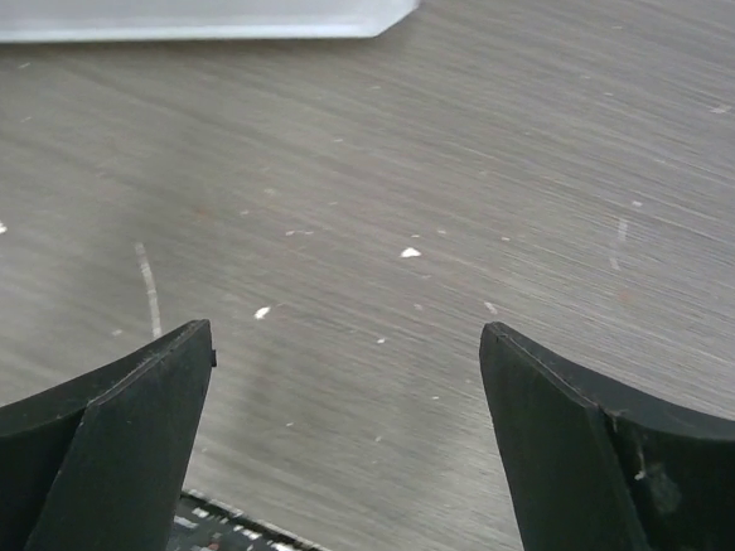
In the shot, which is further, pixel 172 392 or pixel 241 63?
pixel 241 63

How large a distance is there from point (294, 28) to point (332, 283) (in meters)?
0.21

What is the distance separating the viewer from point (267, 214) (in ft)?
1.11

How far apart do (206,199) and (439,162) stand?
0.17 metres

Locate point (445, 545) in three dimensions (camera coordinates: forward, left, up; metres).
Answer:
(0.293, -0.046, -0.159)

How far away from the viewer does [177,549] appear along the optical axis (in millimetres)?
282

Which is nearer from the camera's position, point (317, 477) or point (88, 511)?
point (88, 511)

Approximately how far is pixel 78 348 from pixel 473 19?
0.38 m

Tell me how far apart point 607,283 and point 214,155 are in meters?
0.29

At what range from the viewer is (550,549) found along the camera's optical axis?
0.330 feet

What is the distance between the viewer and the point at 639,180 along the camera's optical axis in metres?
0.36

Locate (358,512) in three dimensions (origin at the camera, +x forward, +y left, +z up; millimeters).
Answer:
(294, 5, -141)

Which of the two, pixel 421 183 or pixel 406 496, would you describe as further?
pixel 421 183

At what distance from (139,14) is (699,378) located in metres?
0.47

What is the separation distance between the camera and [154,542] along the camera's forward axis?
107 mm

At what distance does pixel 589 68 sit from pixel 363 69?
0.580 ft

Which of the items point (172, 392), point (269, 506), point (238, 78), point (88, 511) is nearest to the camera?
point (88, 511)

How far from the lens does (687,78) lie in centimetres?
39.2

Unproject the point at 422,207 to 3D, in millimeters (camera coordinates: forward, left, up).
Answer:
(348, -39, 48)

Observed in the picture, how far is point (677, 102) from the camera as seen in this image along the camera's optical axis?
0.39 metres

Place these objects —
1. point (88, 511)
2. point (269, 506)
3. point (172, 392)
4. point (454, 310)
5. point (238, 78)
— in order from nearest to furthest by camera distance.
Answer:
point (88, 511) < point (172, 392) < point (269, 506) < point (454, 310) < point (238, 78)

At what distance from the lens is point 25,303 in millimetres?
313

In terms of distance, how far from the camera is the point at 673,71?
1.289ft
